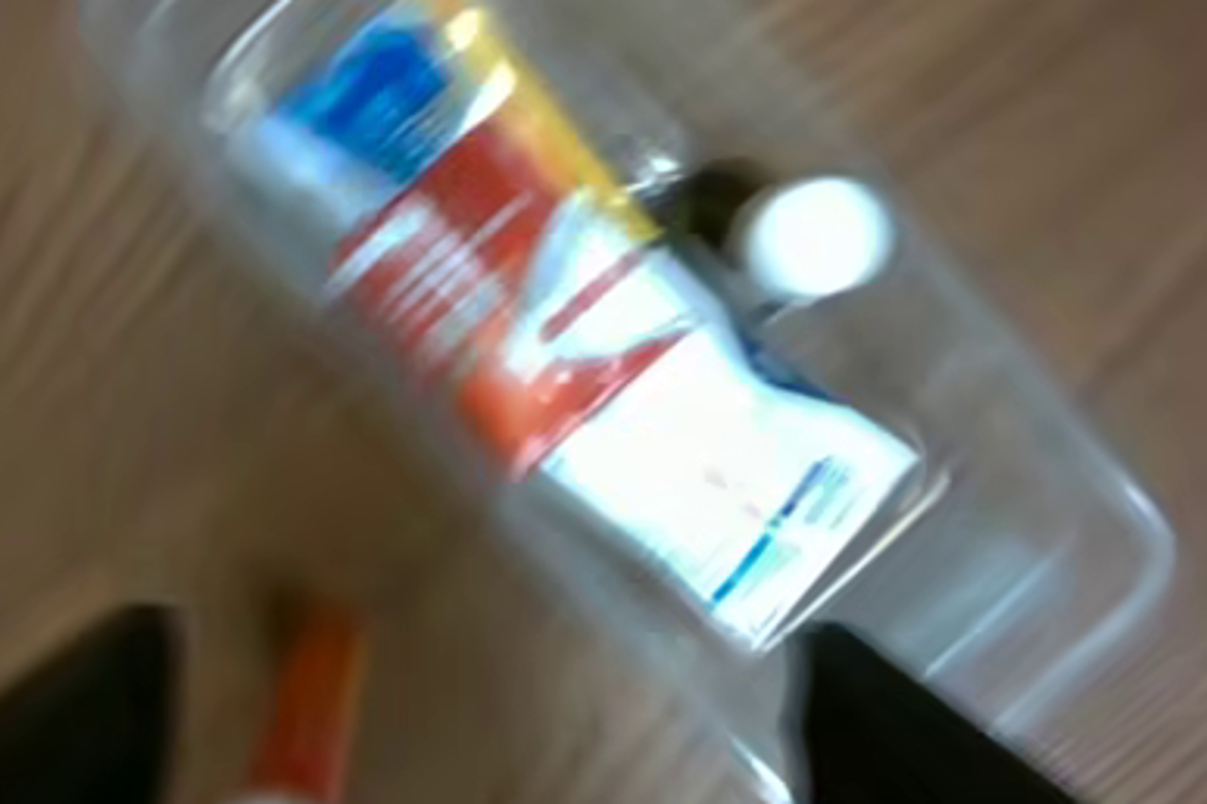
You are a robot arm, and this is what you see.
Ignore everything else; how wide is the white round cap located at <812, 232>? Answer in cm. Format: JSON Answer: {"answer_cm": 3.8}
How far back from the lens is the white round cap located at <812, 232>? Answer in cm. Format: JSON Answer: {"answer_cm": 25.2}
